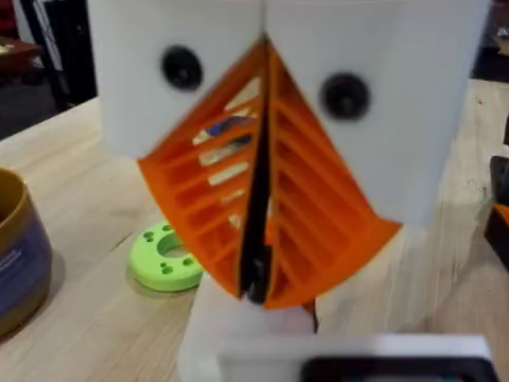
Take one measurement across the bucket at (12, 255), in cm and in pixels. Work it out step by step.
Physical span ≈ 13.1 cm
Edges: (13, 172), (13, 330)
Span in the image = 330 − 172 = 158 px
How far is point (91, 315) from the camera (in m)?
0.331
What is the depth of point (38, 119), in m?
2.747
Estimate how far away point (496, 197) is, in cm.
48.1
